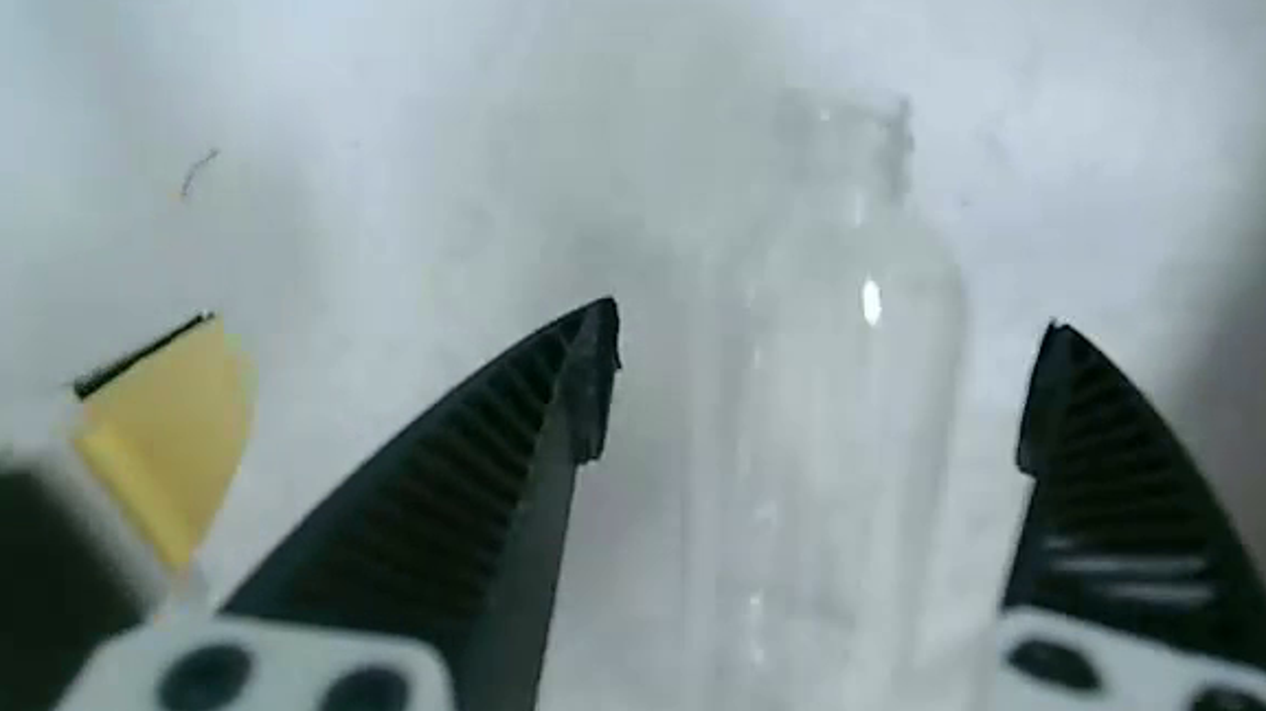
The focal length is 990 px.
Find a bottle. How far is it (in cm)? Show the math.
Pixel: (815, 490)
Edge pixels: (702, 412), (945, 444)
Apparent span = sqrt((945 - 702)**2 + (444 - 412)**2) = 245 px
Actual span ~ 5.0 cm
Depth = focal length * actual span / apparent span = 990 * 5.0 / 245 = 20.2 cm
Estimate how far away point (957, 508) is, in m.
0.194
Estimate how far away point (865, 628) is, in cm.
19.3
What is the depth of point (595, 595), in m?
0.207
